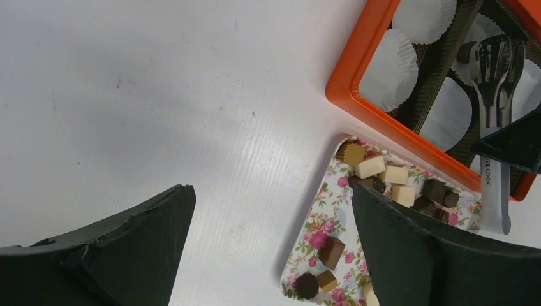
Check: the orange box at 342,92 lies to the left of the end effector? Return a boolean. false
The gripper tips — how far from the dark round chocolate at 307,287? 24.5 centimetres
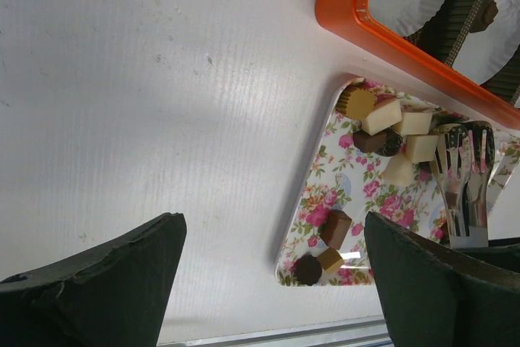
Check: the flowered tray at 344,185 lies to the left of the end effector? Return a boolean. false
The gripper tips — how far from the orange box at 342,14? 14.9 centimetres
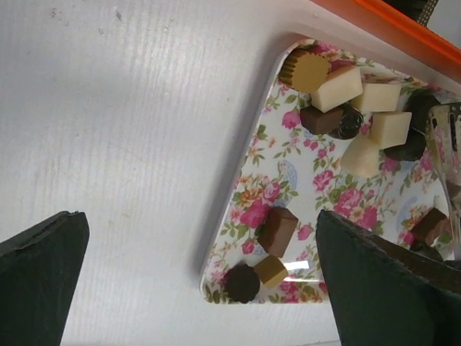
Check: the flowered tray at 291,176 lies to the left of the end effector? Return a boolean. false
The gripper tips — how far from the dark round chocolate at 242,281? 19.3 centimetres
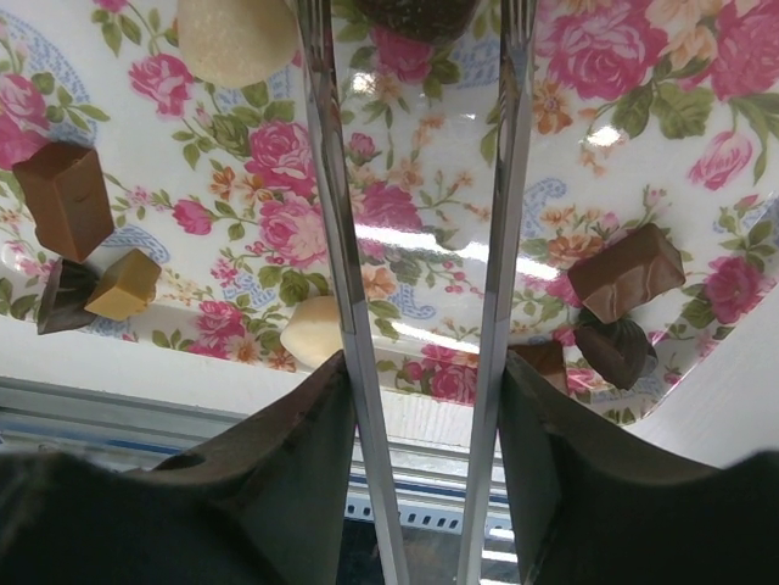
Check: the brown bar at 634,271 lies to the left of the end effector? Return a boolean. false
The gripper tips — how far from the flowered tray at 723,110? 11.2 centimetres
